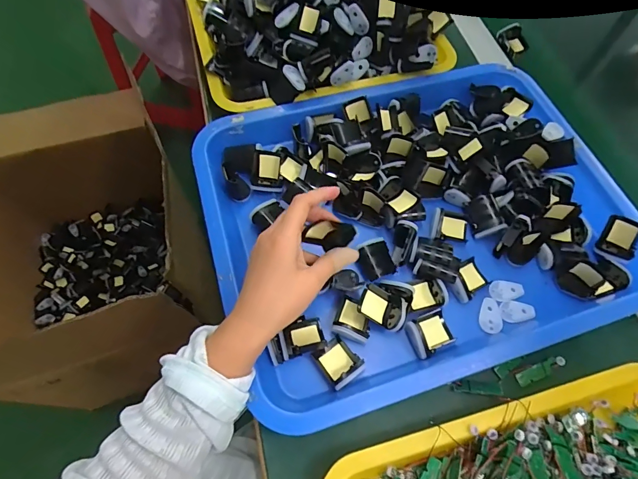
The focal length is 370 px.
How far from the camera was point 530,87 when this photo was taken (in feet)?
1.548

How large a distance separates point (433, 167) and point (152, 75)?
1.250 m

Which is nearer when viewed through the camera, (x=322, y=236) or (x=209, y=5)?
(x=322, y=236)

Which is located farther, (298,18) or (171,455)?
(298,18)

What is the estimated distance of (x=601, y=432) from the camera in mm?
318

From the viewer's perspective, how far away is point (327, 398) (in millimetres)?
332

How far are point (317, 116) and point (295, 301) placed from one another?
0.826ft

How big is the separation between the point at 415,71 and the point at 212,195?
0.307m

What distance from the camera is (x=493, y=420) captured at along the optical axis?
0.304 m

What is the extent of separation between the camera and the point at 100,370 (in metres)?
0.755

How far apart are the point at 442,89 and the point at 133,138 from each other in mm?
1029

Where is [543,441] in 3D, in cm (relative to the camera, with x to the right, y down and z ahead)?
(19.0, 17.1, 30.8)

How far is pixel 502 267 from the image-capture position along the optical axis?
1.299 ft

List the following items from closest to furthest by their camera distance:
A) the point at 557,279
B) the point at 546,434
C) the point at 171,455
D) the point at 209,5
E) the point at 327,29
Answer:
1. the point at 171,455
2. the point at 546,434
3. the point at 557,279
4. the point at 327,29
5. the point at 209,5

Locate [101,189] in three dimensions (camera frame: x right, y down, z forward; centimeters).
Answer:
(-64.9, -15.2, 114.6)

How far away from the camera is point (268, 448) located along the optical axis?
1.082 ft

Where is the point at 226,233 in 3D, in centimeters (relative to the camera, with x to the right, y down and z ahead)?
(-9.2, -0.6, 38.0)

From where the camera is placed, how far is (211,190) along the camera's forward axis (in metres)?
0.398

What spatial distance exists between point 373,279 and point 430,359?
0.093 metres

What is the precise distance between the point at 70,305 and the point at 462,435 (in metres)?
1.019

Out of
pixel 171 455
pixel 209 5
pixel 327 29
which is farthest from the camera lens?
pixel 209 5

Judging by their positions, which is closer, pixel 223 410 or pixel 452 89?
pixel 223 410

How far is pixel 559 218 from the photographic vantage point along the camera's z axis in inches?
15.85
